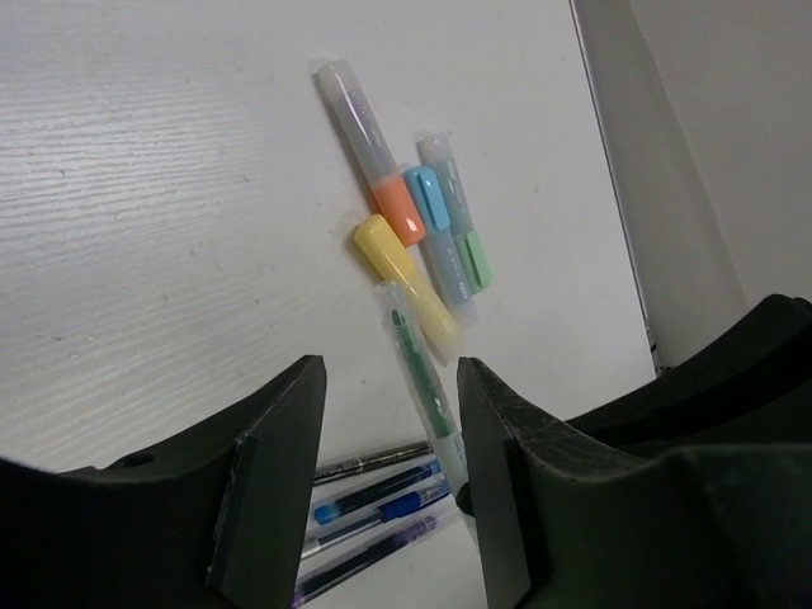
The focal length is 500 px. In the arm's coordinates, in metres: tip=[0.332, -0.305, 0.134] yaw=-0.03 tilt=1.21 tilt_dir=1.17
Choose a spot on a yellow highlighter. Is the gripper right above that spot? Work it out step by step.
Yellow highlighter: pixel (378, 244)
Where the gripper would land: (390, 365)
Gap right in the picture ≈ 0.084 m, ignoring height (the point only appears left of the landing spot because of the viewpoint)
Gap up in the picture ≈ 0.080 m
Picture right, in the arm's axes = (cos(yaw), sin(yaw)) = (cos(-0.03), sin(-0.03)) = (1.000, -0.030)
Picture up, in the arm's axes = (-sin(yaw), cos(yaw)) = (0.030, 1.000)
Move = gap right × picture right + gap up × picture up = 0.084 × (1.000, -0.030) + 0.080 × (0.030, 1.000) = (0.086, 0.077) m
Goal = tip + move = (0.332, -0.305) + (0.086, 0.077) = (0.418, -0.228) m
Length of the move = √(0.086² + 0.077²) = 0.115 m
Lined up (within 0.02 m)? 0.115 ≥ 0.02, so no
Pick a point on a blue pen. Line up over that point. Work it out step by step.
Blue pen: pixel (438, 246)
Where the gripper would land: (390, 365)
Gap right in the picture ≈ 0.141 m
Gap up in the picture ≈ 0.091 m
Picture right, in the arm's axes = (cos(yaw), sin(yaw)) = (cos(-0.03), sin(-0.03)) = (1.000, -0.030)
Picture up, in the arm's axes = (-sin(yaw), cos(yaw)) = (0.030, 1.000)
Move = gap right × picture right + gap up × picture up = 0.141 × (1.000, -0.030) + 0.091 × (0.030, 1.000) = (0.144, 0.087) m
Goal = tip + move = (0.332, -0.305) + (0.144, 0.087) = (0.476, -0.218) m
Length of the move = √(0.144² + 0.087²) = 0.168 m
Already lined up (within 0.02 m)? 0.168 ≥ 0.02, so no
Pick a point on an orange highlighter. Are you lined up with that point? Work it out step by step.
Orange highlighter: pixel (336, 79)
Where the gripper would land: (390, 365)
Gap right in the picture ≈ 0.053 m, ignoring height (the point only appears left of the landing spot because of the viewpoint)
Gap up in the picture ≈ 0.175 m
Picture right, in the arm's axes = (cos(yaw), sin(yaw)) = (cos(-0.03), sin(-0.03)) = (1.000, -0.030)
Picture up, in the arm's axes = (-sin(yaw), cos(yaw)) = (0.030, 1.000)
Move = gap right × picture right + gap up × picture up = 0.053 × (1.000, -0.030) + 0.175 × (0.030, 1.000) = (0.058, 0.173) m
Goal = tip + move = (0.332, -0.305) + (0.058, 0.173) = (0.390, -0.132) m
Length of the move = √(0.058² + 0.173²) = 0.182 m
Lined up (within 0.02 m)? 0.182 ≥ 0.02, so no
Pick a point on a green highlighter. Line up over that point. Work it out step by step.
Green highlighter: pixel (435, 146)
Where the gripper would land: (390, 365)
Gap right in the picture ≈ 0.139 m
Gap up in the picture ≈ 0.163 m
Picture right, in the arm's axes = (cos(yaw), sin(yaw)) = (cos(-0.03), sin(-0.03)) = (1.000, -0.030)
Picture up, in the arm's axes = (-sin(yaw), cos(yaw)) = (0.030, 1.000)
Move = gap right × picture right + gap up × picture up = 0.139 × (1.000, -0.030) + 0.163 × (0.030, 1.000) = (0.144, 0.159) m
Goal = tip + move = (0.332, -0.305) + (0.144, 0.159) = (0.476, -0.146) m
Length of the move = √(0.144² + 0.159²) = 0.215 m
Already lined up (within 0.02 m)? 0.215 ≥ 0.02, so no
